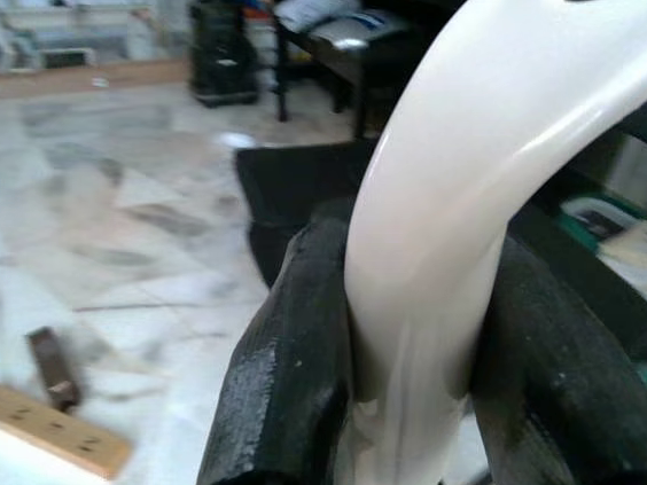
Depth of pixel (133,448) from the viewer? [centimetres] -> 80.7
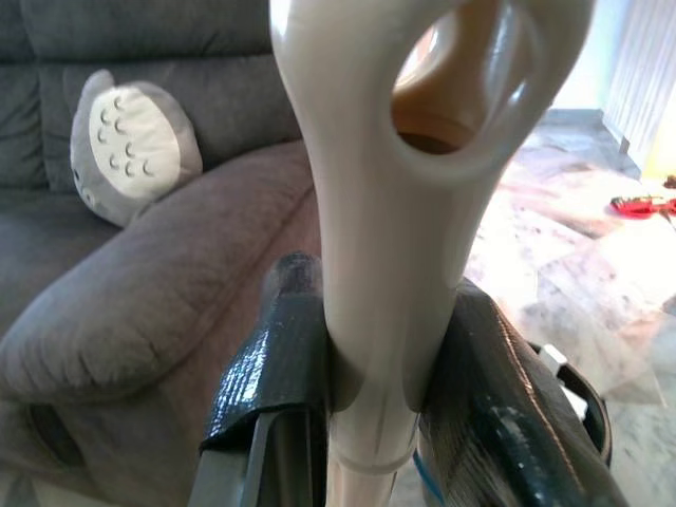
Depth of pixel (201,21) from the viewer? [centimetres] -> 86.2
